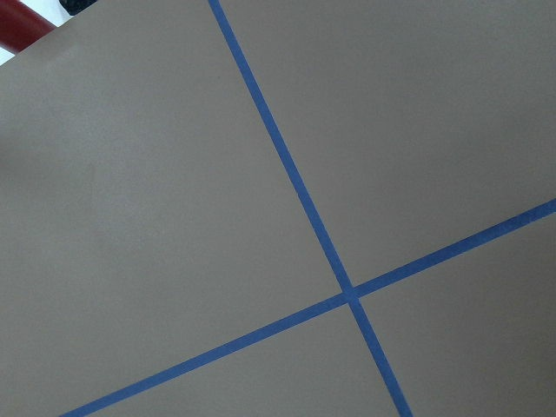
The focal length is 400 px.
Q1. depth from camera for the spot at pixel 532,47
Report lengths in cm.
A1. 34.1cm

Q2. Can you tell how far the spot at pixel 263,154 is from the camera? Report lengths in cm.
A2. 38.8cm

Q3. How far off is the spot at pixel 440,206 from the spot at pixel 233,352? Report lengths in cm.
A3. 22.8cm

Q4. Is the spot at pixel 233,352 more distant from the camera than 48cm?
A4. no

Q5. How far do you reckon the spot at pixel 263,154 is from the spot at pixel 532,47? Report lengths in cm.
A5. 25.0cm

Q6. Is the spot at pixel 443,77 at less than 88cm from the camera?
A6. yes

